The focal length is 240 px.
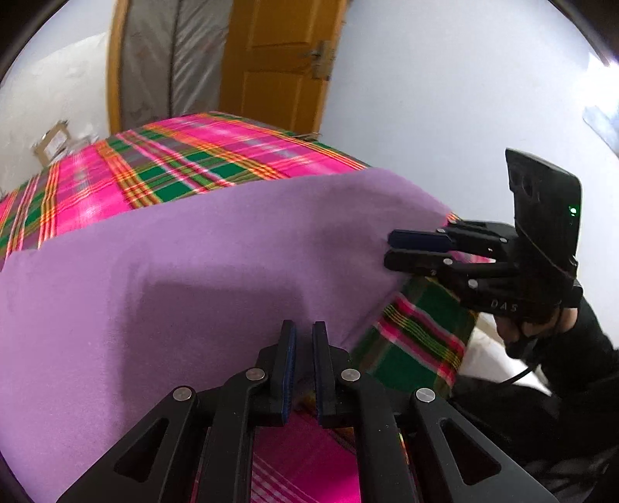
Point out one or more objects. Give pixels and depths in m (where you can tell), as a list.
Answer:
- white wall [445,108]: 0.693 m
- wooden door [279,66]: 0.857 m
- purple cloth [186,271]: 0.128 m
- plastic-wrapped mattress [163,66]

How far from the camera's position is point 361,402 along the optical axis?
0.212ft

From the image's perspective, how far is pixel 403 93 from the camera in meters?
0.777

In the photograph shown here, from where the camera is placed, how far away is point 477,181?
2.457 feet

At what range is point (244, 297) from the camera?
137 millimetres

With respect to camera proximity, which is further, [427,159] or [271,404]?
[427,159]

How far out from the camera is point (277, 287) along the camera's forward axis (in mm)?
145

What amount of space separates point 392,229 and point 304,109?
0.943 meters

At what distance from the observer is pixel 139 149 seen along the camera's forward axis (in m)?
0.311

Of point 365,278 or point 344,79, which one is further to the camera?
point 344,79

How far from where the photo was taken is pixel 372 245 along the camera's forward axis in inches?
7.56

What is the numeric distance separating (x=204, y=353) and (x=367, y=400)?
8.4 cm

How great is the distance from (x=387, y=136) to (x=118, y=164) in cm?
104.2

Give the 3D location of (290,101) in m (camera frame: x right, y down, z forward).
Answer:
(-0.083, -0.768, 0.924)

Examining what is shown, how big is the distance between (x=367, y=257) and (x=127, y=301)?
6.79 inches

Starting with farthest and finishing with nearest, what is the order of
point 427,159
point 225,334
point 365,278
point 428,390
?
point 427,159
point 365,278
point 225,334
point 428,390

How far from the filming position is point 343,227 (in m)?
0.198

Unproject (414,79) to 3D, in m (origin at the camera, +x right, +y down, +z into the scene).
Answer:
(0.452, -0.790, 0.705)
